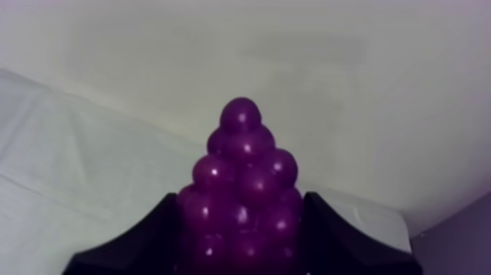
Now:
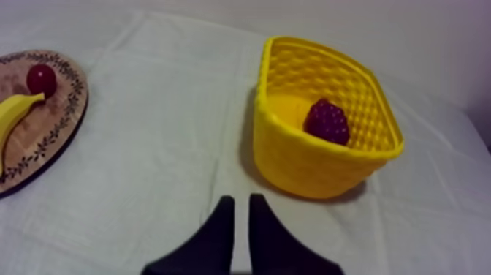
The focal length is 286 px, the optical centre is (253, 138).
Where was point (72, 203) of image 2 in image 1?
out of view
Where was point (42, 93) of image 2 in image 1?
out of view
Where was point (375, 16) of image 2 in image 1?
[312, 129]
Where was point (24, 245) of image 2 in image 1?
out of view
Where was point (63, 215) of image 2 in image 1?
out of view
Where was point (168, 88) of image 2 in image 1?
[43, 241]
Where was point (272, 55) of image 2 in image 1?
hidden
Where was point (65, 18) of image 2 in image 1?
out of view
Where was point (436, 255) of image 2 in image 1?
out of view
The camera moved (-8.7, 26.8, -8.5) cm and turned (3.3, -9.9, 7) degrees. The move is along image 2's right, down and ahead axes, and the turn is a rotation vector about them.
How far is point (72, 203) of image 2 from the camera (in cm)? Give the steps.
Same point in image 1: out of view, so can't triangulate
Estimated depth ≈ 25.8 cm
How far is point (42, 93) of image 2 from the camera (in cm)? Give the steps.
Same point in image 1: out of view, so can't triangulate
Estimated depth ≈ 32.1 cm
